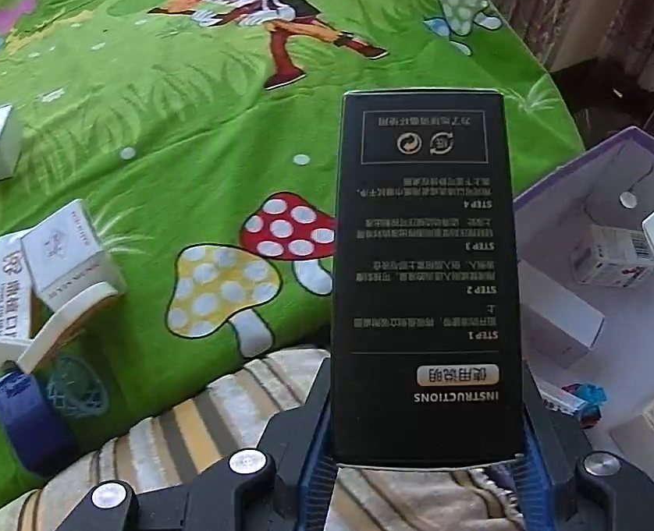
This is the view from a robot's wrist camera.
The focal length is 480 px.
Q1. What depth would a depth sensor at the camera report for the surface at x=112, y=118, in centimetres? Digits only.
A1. 32.5

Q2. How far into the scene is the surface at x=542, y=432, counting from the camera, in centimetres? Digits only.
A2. 8.2

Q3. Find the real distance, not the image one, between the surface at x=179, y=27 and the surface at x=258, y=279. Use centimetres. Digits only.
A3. 28.9

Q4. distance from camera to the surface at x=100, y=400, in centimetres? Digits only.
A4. 21.1

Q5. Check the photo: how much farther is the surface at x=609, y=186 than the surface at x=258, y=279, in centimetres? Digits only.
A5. 13.5

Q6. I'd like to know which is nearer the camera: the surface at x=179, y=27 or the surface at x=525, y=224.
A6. surface at x=525, y=224

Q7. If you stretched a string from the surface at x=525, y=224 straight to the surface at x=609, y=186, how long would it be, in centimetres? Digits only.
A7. 14.5

